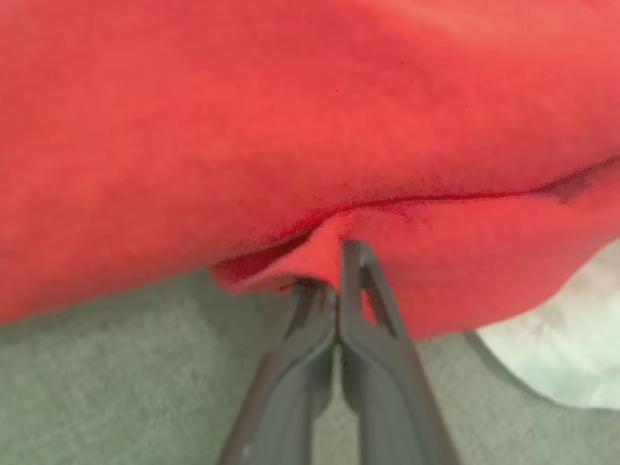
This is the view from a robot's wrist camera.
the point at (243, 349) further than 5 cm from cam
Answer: yes
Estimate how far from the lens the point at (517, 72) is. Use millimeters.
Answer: Its depth is about 117 mm.
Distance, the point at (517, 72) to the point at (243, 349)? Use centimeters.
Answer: It's about 8.9 cm.
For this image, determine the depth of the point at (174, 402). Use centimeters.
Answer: Looks like 10.8 cm.
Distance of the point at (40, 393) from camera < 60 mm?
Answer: no
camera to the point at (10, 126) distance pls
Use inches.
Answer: About 3.6 in from the camera.
